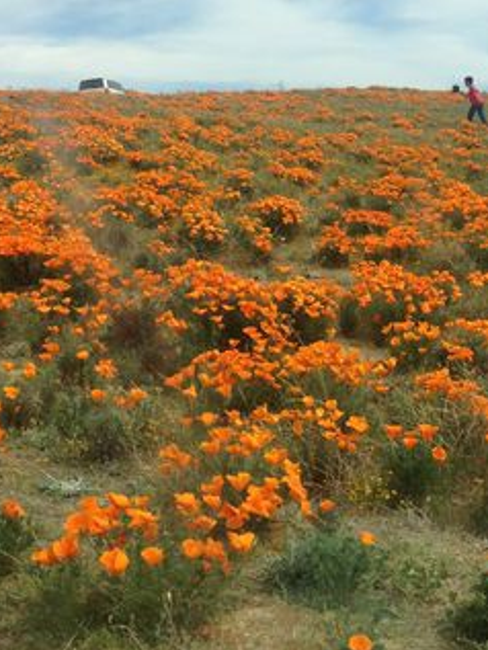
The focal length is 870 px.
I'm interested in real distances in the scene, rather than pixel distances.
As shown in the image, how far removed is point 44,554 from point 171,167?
1223cm

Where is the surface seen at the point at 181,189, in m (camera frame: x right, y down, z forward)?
(-0.94, -2.04, 13.62)

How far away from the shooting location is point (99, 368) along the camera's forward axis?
6.32 metres

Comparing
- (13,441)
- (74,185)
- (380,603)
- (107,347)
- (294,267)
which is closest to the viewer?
(380,603)

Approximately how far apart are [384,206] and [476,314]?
222 inches

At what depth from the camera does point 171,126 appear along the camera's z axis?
19.7 meters

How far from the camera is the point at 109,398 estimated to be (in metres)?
6.24

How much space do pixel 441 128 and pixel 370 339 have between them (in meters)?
17.1

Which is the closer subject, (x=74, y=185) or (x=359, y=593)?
(x=359, y=593)

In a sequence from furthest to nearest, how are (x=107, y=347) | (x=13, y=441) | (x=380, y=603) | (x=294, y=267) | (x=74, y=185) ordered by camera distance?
(x=74, y=185)
(x=294, y=267)
(x=107, y=347)
(x=13, y=441)
(x=380, y=603)

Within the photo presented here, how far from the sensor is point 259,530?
470cm

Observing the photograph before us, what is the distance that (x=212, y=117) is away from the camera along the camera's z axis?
22091mm

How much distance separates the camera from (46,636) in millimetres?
3603

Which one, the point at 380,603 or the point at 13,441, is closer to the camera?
the point at 380,603

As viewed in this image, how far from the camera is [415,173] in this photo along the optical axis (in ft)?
56.3

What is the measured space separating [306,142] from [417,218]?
589cm

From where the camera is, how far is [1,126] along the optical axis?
54.7ft

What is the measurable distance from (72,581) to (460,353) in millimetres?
4319

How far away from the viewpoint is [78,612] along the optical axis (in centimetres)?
366

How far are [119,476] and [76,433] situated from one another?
20.5 inches

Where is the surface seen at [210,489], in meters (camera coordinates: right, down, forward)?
(-0.17, 0.83, 4.35)

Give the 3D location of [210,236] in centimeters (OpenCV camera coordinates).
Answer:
(-42, -110, 1118)
